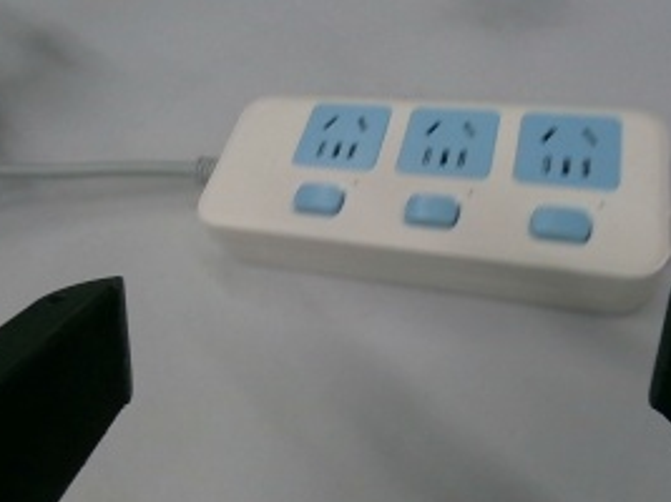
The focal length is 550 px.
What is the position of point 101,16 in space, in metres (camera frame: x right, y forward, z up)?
(-0.161, 0.373, 0.162)

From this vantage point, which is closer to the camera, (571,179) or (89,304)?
(89,304)

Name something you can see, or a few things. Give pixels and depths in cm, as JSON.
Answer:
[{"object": "strip", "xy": [443, 199], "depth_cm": 19.1}]

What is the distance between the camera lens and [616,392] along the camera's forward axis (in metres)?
0.172

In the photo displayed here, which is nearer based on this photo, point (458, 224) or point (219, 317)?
point (458, 224)

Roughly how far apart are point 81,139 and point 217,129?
8.3cm

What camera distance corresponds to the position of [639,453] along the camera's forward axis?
0.162 meters

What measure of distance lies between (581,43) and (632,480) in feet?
0.643

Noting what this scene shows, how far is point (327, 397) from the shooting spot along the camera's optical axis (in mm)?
192

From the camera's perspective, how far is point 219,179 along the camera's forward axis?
0.221m

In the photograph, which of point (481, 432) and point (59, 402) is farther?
point (481, 432)

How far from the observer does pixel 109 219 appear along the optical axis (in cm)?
26.4

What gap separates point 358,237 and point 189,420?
0.091 m

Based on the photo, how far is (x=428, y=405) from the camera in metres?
0.183

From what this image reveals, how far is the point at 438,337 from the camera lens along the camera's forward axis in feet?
0.641

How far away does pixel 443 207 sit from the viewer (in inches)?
7.45

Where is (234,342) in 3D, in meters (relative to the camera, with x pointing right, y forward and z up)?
(-0.039, 0.213, -0.036)

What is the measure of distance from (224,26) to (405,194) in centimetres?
20.3
